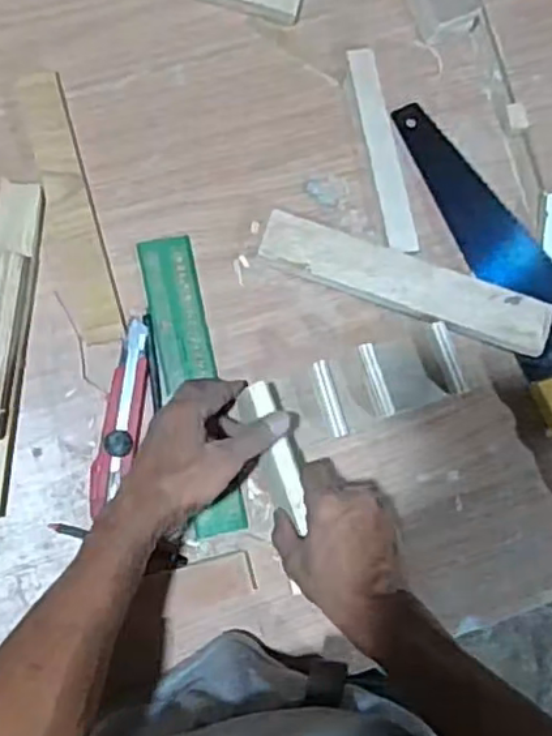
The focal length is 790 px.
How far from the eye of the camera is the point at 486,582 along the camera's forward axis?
0.681 metres

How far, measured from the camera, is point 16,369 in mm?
628

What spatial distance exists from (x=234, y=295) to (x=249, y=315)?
21 mm

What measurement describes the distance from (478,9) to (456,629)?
560 millimetres

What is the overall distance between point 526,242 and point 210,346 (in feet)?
0.965

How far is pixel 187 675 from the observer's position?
1.948 ft

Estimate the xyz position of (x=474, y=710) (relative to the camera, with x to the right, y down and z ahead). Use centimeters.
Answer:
(11.7, 20.2, 44.8)

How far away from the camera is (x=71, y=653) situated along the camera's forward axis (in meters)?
0.414

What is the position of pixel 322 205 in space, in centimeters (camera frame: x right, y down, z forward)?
(4.0, -13.9, 70.8)

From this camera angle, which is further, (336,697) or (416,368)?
(416,368)

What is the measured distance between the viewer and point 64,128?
2.217ft

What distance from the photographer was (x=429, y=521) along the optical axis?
0.683 m

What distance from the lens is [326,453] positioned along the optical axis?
2.233ft

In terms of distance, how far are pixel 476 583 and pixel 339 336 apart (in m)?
0.248

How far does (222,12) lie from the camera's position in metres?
0.720

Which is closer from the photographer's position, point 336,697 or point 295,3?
point 336,697

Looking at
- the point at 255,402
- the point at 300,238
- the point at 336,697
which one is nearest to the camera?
the point at 336,697

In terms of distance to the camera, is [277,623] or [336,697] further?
[277,623]

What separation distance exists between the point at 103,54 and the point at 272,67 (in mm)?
146

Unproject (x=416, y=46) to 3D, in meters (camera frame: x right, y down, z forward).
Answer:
(0.127, -0.287, 0.747)

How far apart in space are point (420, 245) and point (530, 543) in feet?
0.919

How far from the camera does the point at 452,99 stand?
74.8 centimetres

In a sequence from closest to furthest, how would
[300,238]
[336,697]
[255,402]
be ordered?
1. [336,697]
2. [255,402]
3. [300,238]
